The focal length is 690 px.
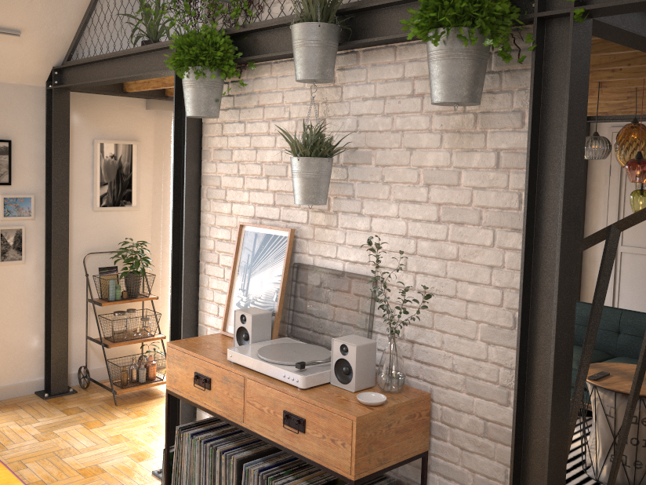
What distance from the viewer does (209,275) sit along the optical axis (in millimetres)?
3882

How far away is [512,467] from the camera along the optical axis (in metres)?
2.45

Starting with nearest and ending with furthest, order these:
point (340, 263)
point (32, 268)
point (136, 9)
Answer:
point (340, 263), point (136, 9), point (32, 268)

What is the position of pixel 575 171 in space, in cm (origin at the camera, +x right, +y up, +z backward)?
(83, 23, -230)

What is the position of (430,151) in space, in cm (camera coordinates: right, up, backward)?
(42, 36, -274)

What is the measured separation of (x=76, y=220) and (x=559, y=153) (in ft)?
13.8

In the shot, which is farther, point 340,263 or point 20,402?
point 20,402

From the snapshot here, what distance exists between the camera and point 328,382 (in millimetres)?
2820

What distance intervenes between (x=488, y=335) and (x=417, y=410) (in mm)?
409

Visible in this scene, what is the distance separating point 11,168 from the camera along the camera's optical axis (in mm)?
5068

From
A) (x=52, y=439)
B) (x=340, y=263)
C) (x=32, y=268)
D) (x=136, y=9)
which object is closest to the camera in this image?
(x=340, y=263)

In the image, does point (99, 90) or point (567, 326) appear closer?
point (567, 326)

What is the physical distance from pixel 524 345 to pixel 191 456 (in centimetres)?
169

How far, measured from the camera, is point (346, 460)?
99.3 inches

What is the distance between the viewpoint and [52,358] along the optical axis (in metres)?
5.30

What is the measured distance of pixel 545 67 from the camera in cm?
233

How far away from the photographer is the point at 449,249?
2704 millimetres

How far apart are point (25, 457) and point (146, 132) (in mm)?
2769

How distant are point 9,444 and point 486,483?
3188 mm

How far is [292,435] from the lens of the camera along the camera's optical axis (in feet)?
8.96

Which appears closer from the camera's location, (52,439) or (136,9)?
(52,439)

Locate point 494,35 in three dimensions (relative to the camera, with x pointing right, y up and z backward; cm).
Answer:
(57, 69, -232)

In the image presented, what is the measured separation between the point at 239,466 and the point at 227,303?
2.78ft
